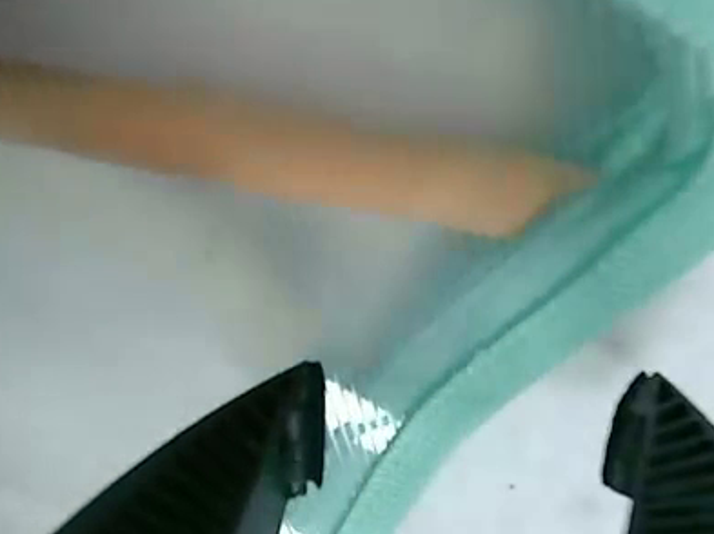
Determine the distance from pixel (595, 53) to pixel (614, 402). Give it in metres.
about 0.061 m
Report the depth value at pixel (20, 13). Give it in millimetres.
about 109 mm
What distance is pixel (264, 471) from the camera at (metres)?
about 0.104 m
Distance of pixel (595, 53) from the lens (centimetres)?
about 9.7 cm
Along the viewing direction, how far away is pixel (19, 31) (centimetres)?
about 11.0 cm
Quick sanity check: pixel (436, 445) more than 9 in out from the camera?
no
